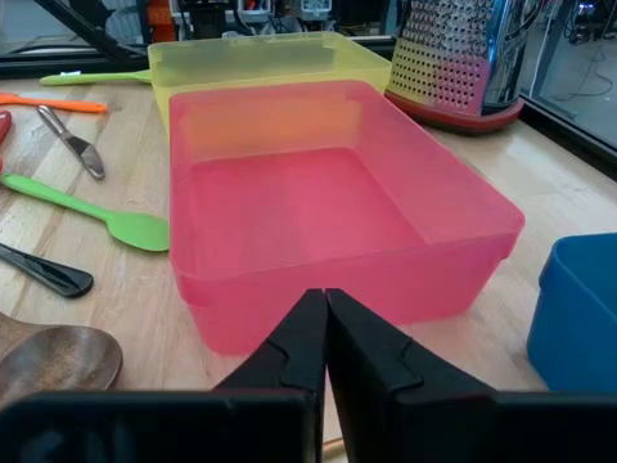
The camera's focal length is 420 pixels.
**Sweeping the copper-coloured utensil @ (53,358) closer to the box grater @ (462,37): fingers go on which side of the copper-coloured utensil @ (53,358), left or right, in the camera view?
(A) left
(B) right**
(A) left

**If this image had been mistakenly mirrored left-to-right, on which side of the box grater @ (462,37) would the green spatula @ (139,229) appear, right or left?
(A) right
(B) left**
(A) right

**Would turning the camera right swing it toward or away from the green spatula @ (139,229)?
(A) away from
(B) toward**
(A) away from

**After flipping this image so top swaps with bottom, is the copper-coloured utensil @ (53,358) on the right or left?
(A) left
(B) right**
(A) left

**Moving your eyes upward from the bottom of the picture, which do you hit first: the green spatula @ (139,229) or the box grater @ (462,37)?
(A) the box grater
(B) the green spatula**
(B) the green spatula

